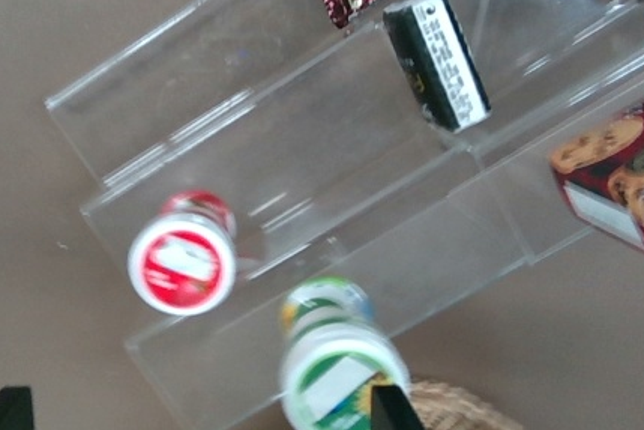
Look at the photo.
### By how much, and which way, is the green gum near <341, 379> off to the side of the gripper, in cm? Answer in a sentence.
The lateral move that lines the hand up with the green gum near <341, 379> is 5.4 cm right.

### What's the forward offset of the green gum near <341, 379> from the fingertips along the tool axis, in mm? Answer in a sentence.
Only counting the approach direction, the green gum near <341, 379> is forward of the fingertip plane by 99 mm.

